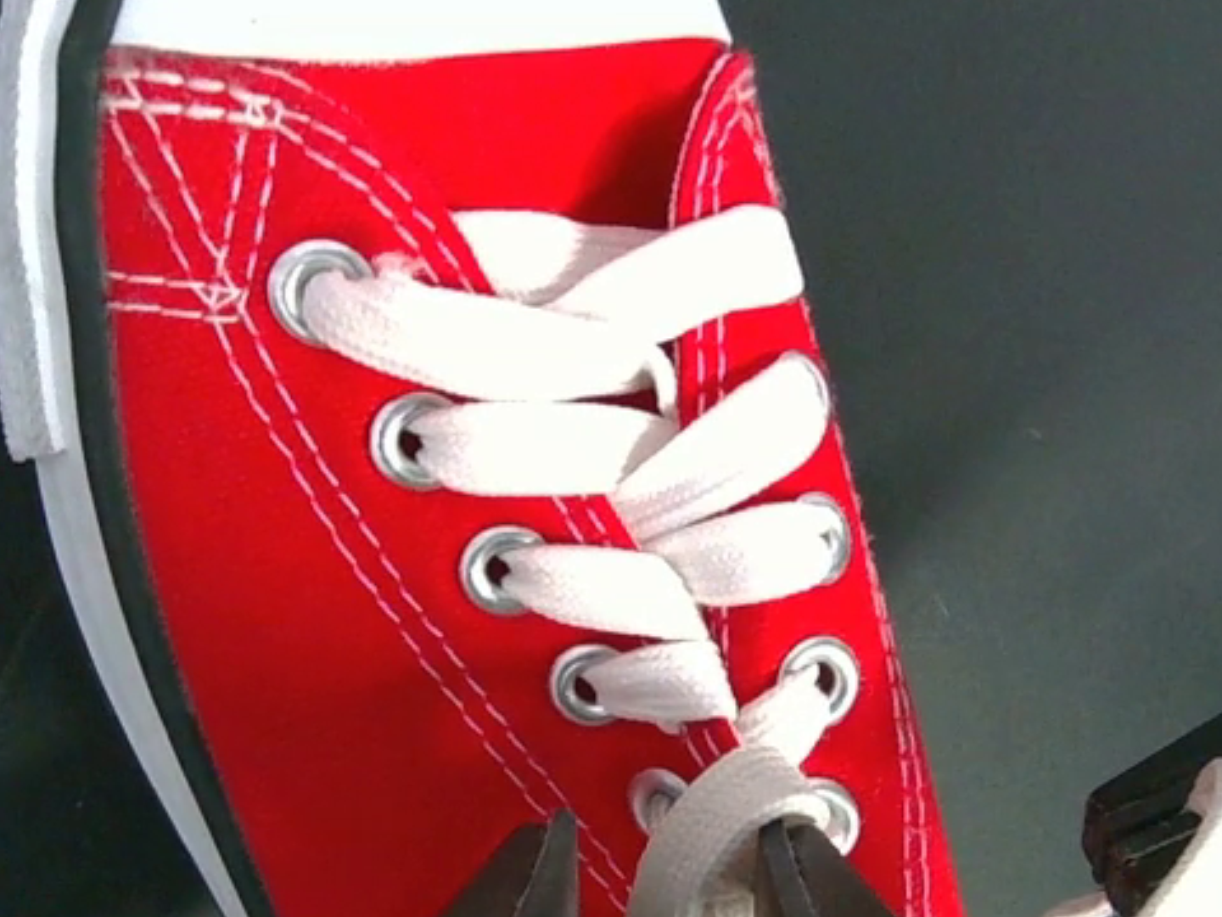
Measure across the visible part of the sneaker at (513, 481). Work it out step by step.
Actual span ≈ 7.9 cm
Endpoints: (70, 593), (827, 402)
Span in the image = √((827 - 70)² + (593 - 402)²) = 781 px
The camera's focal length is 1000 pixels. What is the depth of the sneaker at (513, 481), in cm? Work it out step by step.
Depth = focal length · actual span / span in the image = 1000 · 7.9 / 781 = 10.1 cm
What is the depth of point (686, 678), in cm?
10.4
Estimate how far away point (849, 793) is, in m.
0.107
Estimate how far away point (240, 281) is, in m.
0.091
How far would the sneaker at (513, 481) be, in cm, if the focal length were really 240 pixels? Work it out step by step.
Depth = focal length · actual span / span in the image = 240 · 7.9 / 781 = 2.4 cm
